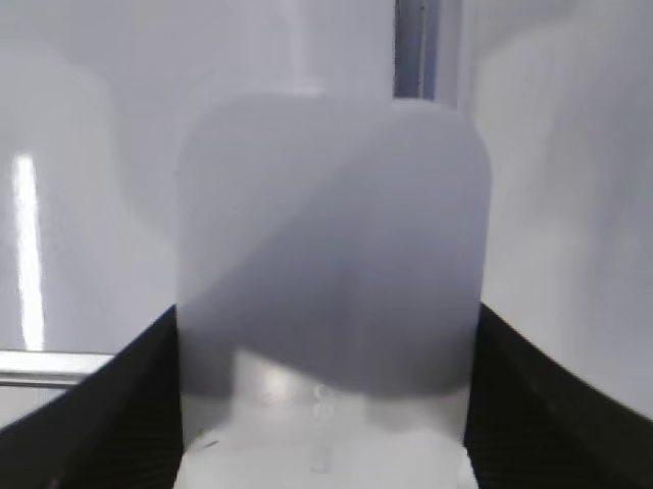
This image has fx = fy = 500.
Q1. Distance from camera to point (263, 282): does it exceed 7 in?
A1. no

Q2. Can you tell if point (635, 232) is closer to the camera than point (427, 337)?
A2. no

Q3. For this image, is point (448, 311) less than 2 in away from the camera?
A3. no

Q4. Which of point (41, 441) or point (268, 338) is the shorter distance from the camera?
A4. point (41, 441)

